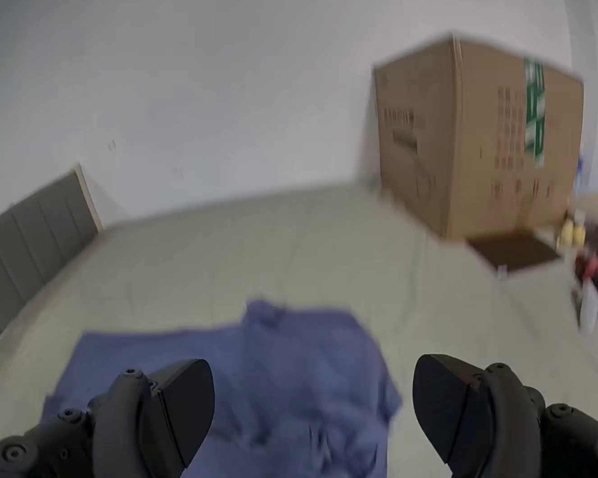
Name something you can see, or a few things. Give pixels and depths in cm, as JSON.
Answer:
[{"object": "shirt", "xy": [273, 406], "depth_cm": 30.5}]

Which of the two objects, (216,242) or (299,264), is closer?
(299,264)

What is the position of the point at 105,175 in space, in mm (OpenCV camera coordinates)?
(-1004, -330, 1058)

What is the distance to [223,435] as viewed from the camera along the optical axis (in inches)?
10.55

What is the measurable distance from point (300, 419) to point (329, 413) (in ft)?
0.13

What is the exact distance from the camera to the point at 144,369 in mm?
366

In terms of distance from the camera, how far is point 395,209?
0.79m

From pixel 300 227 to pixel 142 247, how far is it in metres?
0.57

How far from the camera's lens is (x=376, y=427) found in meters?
0.25

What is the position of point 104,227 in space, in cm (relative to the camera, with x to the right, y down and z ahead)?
(-105.5, -6.5, 113.7)

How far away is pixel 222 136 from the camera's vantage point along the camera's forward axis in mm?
1018

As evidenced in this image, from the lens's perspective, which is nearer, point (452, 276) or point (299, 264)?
point (452, 276)

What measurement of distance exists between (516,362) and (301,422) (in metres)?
0.34

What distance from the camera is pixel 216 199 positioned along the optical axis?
1.14 metres

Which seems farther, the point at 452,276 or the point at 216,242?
the point at 216,242

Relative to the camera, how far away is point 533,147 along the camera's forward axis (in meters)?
0.45

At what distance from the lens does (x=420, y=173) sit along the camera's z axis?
678mm

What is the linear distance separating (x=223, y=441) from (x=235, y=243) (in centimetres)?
54.0
